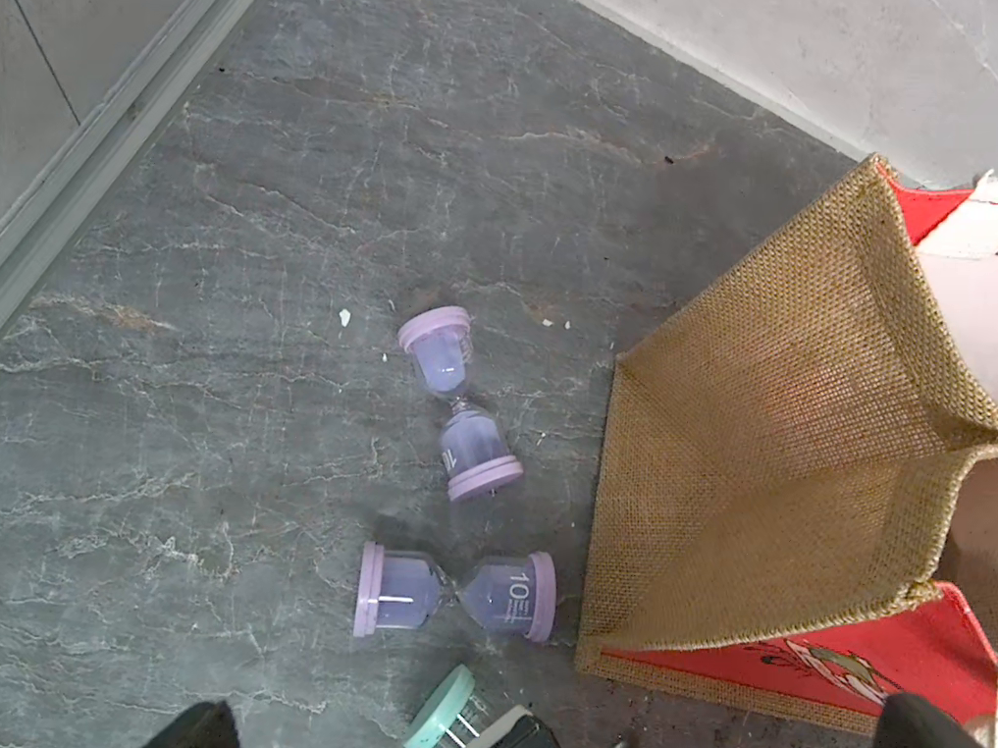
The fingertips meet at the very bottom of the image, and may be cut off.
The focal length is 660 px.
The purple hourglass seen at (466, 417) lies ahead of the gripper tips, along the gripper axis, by 11 in.
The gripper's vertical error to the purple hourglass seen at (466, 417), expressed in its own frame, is 4 in down.
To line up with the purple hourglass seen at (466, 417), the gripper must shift left.
